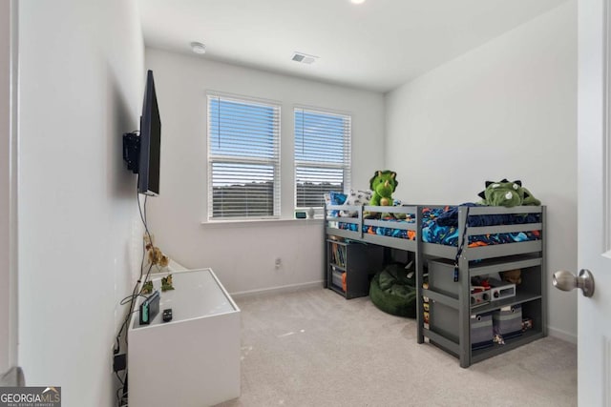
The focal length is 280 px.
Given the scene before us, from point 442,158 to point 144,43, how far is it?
10.7 feet

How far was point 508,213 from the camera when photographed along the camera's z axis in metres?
2.06

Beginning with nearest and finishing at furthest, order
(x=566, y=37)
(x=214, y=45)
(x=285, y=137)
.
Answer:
(x=566, y=37), (x=214, y=45), (x=285, y=137)

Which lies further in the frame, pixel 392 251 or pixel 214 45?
pixel 392 251

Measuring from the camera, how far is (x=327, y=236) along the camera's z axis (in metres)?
3.57

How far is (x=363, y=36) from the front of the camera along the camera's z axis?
102 inches

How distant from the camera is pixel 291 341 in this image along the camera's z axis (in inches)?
85.9

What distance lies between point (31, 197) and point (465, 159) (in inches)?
128

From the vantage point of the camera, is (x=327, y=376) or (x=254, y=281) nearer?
(x=327, y=376)

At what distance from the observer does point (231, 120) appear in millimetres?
3156

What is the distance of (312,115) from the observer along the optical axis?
358 cm

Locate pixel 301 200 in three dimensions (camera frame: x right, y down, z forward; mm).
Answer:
(-54, -36, 3564)

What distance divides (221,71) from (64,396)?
311 cm

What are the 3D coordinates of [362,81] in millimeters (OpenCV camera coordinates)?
(717, -1542, 3572)

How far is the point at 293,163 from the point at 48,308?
299 cm

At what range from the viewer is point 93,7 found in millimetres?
923

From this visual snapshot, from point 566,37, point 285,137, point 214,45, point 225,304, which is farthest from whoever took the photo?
point 285,137

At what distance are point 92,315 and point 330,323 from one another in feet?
6.47

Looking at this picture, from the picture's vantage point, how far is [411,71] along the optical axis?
330 cm

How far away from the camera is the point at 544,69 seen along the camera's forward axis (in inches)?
90.3

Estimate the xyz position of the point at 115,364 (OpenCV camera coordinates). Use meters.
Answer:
(-0.86, 0.73, 1.28)

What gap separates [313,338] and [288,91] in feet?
8.87

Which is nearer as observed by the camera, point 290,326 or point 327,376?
point 327,376
